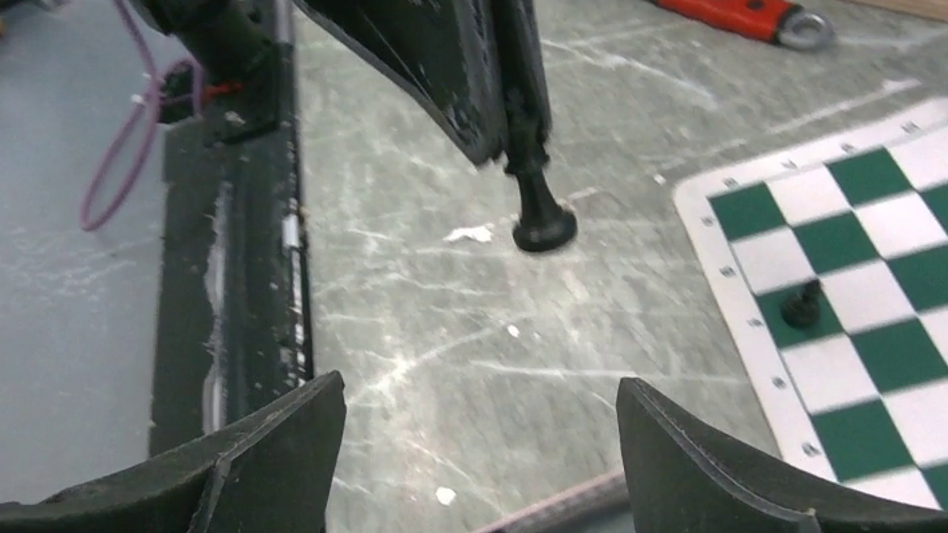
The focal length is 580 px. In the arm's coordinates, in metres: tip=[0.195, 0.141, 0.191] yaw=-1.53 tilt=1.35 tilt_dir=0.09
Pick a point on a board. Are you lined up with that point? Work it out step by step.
Board: at (901, 210)
Going straight down, the gripper lands at: (566, 497)
Gap right in the picture ≈ 0.202 m
Gap up in the picture ≈ 0.158 m
Picture right, in the arm's axes = (cos(yaw), sin(yaw)) = (cos(-1.53), sin(-1.53)) = (0.041, -0.999)
Picture up, in the arm's axes = (-sin(yaw), cos(yaw)) = (0.999, 0.041)
Move = gap right × picture right + gap up × picture up = 0.202 × (0.041, -0.999) + 0.158 × (0.999, 0.041) = (0.166, -0.195) m
Target = tip + move = (0.195, 0.141) + (0.166, -0.195) = (0.361, -0.054) m
Distance to move = √(0.166² + (-0.195)²) = 0.256 m
Lined up (within 0.02 m)? 0.256 ≥ 0.02, so no
